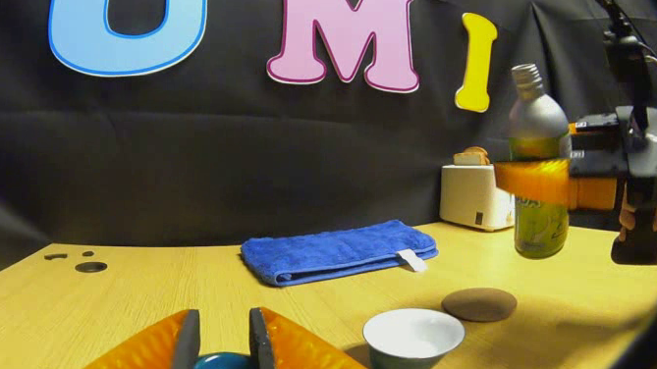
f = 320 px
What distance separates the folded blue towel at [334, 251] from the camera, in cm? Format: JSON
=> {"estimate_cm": 51.4}
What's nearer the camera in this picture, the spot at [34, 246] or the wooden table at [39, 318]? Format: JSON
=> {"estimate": "wooden table at [39, 318]"}
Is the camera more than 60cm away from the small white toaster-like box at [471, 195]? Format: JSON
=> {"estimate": true}
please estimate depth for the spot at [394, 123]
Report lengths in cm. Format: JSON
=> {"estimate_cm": 68.0}
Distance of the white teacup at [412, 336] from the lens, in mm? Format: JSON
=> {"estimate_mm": 228}
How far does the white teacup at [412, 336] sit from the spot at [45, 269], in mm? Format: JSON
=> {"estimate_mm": 512}
